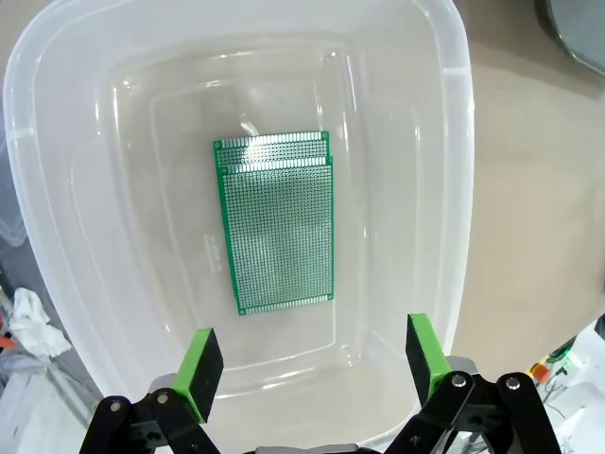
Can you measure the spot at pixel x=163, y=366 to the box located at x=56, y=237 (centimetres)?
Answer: Around 18.7 cm, point to point.
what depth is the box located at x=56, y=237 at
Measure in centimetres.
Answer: Close to 13.1 cm.
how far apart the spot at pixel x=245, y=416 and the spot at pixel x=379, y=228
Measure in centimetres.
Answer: Roughly 23.7 cm in a straight line.
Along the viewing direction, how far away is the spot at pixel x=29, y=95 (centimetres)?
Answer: Roughly 10.5 cm.
